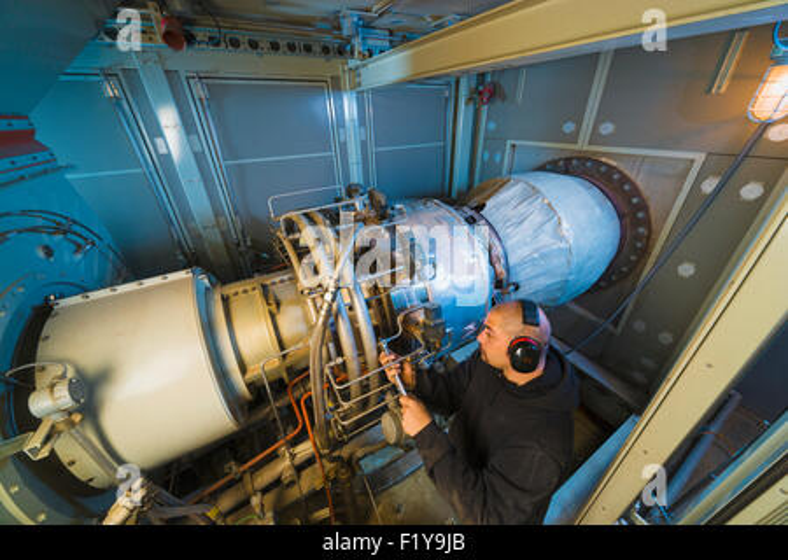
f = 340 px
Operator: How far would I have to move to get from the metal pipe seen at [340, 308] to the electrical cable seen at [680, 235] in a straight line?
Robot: 1.62 m
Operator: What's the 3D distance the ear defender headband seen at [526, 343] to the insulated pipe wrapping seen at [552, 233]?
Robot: 0.67 m
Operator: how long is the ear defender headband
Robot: 0.23 m
